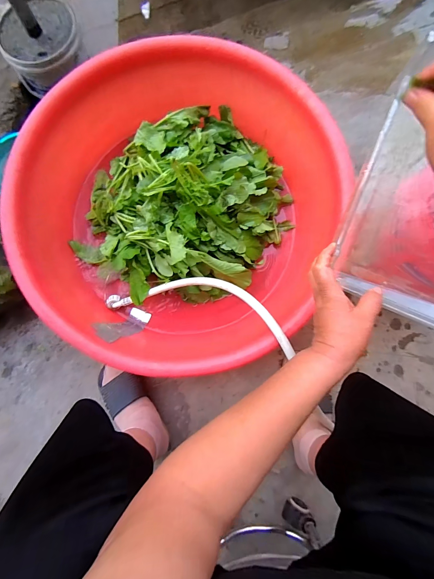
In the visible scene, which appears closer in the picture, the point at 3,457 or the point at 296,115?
the point at 296,115

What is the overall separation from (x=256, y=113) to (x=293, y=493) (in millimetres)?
905

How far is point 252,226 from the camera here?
2.152ft

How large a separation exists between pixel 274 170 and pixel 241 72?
222mm

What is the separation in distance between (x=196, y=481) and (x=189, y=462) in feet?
0.060

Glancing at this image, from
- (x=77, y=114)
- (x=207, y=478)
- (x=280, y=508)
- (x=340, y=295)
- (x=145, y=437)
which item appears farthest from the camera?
(x=280, y=508)

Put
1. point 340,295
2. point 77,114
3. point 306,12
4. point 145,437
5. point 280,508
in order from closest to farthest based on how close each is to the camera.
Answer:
point 340,295 < point 145,437 < point 77,114 < point 280,508 < point 306,12

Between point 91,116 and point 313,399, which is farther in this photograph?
point 91,116

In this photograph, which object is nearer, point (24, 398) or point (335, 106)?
point (24, 398)

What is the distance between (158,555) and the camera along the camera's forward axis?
22.6 centimetres

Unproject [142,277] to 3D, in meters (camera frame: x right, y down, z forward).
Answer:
(-0.170, -0.029, 0.633)

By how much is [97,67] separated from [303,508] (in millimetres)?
1059

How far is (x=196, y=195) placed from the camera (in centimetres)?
56.6

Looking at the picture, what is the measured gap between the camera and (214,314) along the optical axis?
2.358 feet

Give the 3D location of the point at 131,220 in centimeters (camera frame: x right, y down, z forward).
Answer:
(-19.3, -15.5, 62.4)

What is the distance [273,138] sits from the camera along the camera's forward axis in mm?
693

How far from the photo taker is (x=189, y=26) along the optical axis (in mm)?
1217

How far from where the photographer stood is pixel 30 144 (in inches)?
21.03

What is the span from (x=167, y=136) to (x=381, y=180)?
1.455ft

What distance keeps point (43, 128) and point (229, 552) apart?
99.6 centimetres

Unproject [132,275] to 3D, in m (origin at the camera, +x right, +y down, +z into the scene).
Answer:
(-0.193, -0.034, 0.639)

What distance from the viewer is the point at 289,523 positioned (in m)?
0.645

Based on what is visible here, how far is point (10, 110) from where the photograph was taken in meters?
0.845
